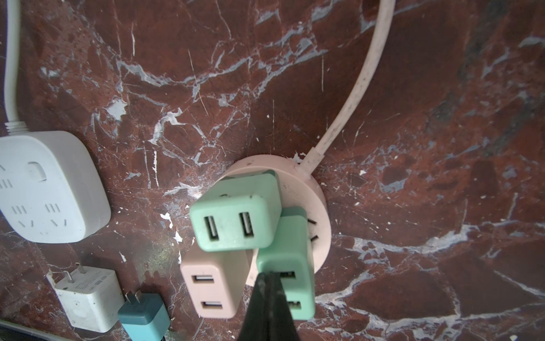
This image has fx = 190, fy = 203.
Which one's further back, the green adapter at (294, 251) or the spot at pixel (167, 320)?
spot at pixel (167, 320)
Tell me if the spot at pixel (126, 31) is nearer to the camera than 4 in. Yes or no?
no
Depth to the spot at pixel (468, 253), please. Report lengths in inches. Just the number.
6.0
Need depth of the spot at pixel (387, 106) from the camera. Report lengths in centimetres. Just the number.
13.0
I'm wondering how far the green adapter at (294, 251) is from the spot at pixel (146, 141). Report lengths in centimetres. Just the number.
15.4
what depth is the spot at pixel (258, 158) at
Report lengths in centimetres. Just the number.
14.4
